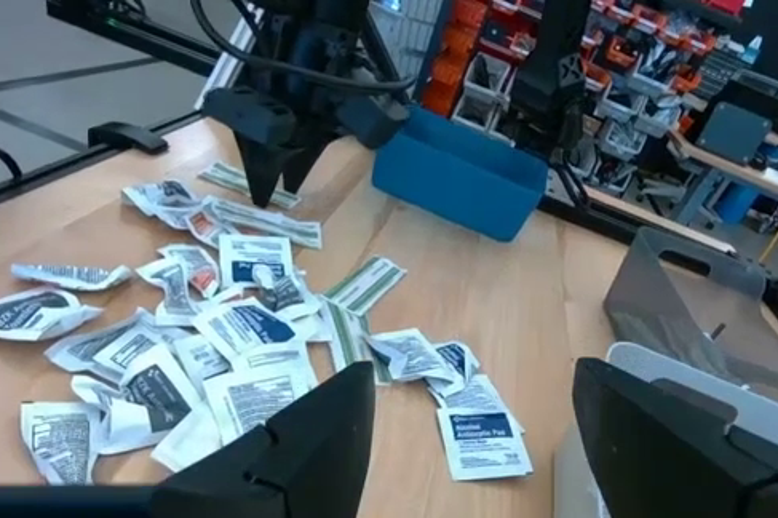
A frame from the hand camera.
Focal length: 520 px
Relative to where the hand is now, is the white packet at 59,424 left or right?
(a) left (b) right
a
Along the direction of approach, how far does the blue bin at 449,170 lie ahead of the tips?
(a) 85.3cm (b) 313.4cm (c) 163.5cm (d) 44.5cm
d
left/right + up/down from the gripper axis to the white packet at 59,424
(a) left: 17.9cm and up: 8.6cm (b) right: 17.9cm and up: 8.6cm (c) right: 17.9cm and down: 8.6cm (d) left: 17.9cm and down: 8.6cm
d
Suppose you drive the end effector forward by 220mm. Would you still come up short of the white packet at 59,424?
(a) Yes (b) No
b
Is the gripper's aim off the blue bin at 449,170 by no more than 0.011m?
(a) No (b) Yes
a
